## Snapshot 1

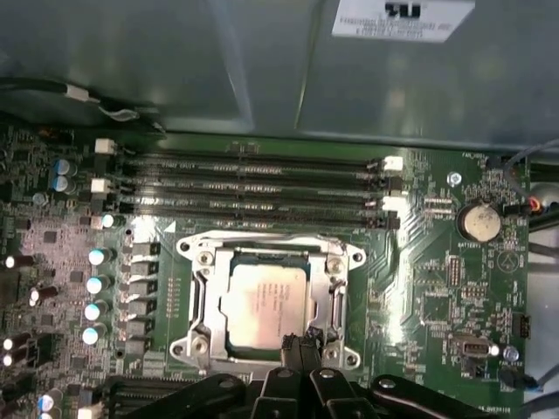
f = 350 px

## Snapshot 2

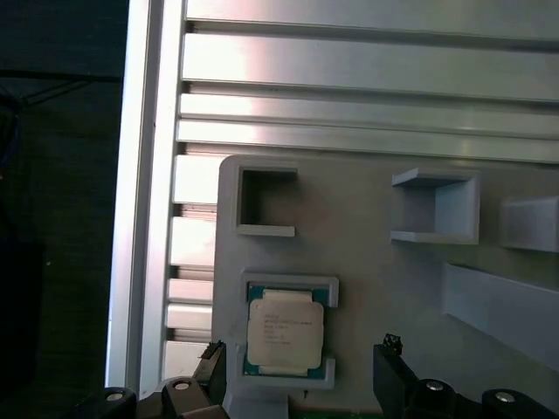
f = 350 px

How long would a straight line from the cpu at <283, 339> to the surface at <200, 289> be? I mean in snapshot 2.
~62 millimeters

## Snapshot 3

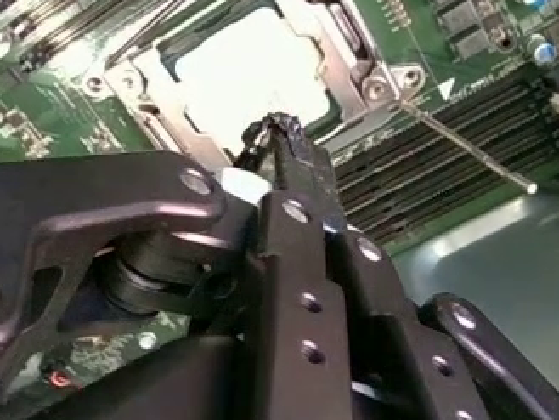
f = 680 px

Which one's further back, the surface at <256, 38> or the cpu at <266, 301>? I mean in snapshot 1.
the cpu at <266, 301>

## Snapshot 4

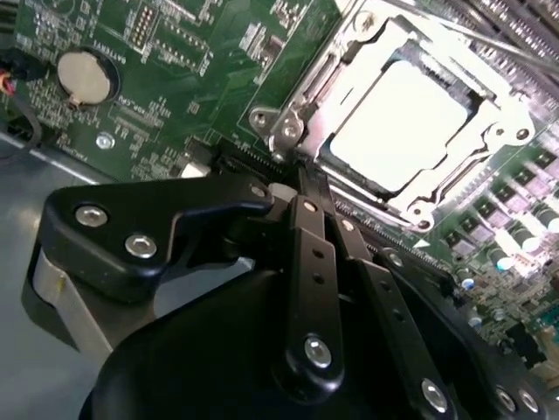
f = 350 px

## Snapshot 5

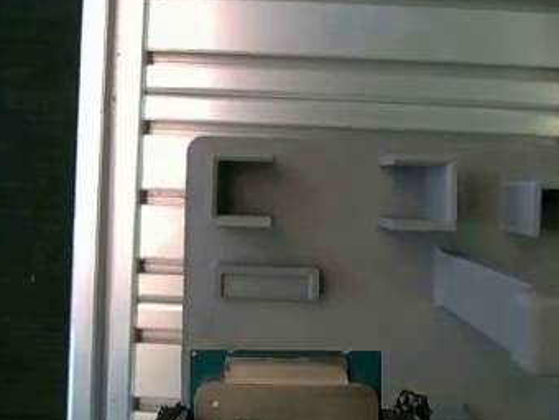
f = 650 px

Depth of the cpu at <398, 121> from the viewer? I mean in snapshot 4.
~136 millimeters

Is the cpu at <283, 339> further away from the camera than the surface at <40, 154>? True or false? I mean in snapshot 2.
false

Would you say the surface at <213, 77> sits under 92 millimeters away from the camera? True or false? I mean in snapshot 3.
false

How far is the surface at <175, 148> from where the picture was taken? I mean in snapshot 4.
~155 millimeters

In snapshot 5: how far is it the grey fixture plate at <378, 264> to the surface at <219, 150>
~113 millimeters

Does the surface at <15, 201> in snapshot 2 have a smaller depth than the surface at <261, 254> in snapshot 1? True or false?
false

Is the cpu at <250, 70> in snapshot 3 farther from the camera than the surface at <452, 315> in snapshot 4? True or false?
true

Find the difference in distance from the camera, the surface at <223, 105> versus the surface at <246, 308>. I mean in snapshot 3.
~133 millimeters

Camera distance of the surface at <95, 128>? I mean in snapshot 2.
~1062 millimeters

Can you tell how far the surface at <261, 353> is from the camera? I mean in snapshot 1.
~184 millimeters

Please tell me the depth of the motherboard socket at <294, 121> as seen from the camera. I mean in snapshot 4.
~140 millimeters

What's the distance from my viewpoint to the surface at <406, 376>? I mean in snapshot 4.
~68 millimeters

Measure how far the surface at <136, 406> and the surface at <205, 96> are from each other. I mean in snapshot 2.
~181 millimeters

